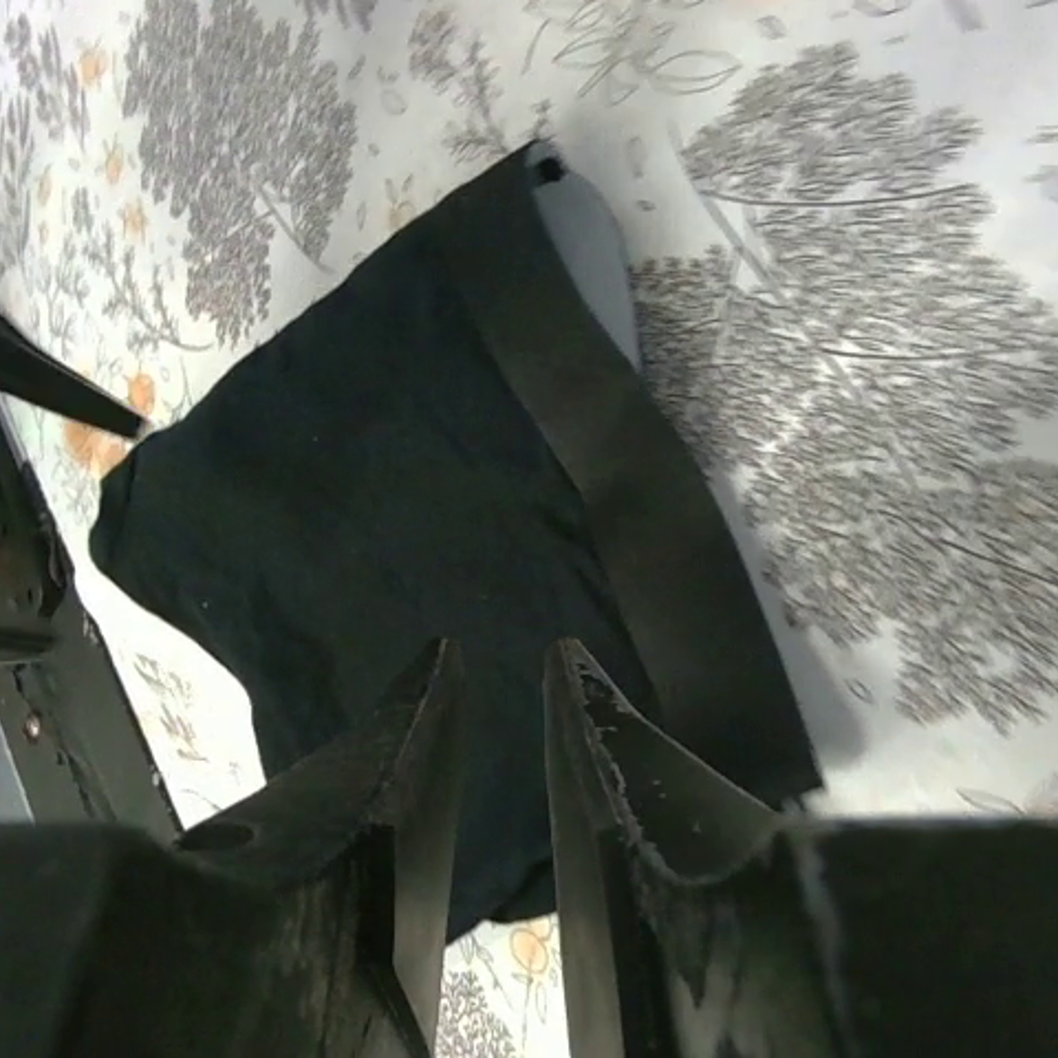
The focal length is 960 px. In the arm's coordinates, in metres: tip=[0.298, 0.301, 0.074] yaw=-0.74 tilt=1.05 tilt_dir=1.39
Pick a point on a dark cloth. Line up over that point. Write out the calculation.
Dark cloth: pixel (344, 519)
Spot straight below the gripper: (713, 616)
Gap right in the image: about -0.114 m
Gap up in the image: about 0.018 m
Image right, in the arm's axes = (cos(yaw), sin(yaw)) = (cos(-0.74), sin(-0.74)) = (0.738, -0.674)
Image up, in the arm's axes = (-sin(yaw), cos(yaw)) = (0.674, 0.738)
Move = gap right * image right + gap up * image up = -0.114 * (0.738, -0.674) + 0.018 * (0.674, 0.738) = (-0.072, 0.090) m
Target = tip + move = (0.298, 0.301) + (-0.072, 0.090) = (0.226, 0.391) m
Length of the move = sqrt((-0.072)^2 + 0.090^2) = 0.115 m
Already lined up (within 0.02 m)? 0.115 >= 0.02, so no
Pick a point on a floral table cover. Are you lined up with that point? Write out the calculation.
Floral table cover: pixel (1032, 230)
Spot straight below the gripper: (713, 616)
Gap right in the image: about 0.056 m
Gap up in the image: about 0.069 m
Image right, in the arm's axes = (cos(yaw), sin(yaw)) = (cos(-0.74), sin(-0.74)) = (0.738, -0.674)
Image up, in the arm's axes = (-sin(yaw), cos(yaw)) = (0.674, 0.738)
Move = gap right * image right + gap up * image up = 0.056 * (0.738, -0.674) + 0.069 * (0.674, 0.738) = (0.088, 0.013) m
Target = tip + move = (0.298, 0.301) + (0.088, 0.013) = (0.386, 0.314) m
Length of the move = sqrt(0.088^2 + 0.013^2) = 0.089 m
Lined up (within 0.02 m)? 0.089 >= 0.02, so no
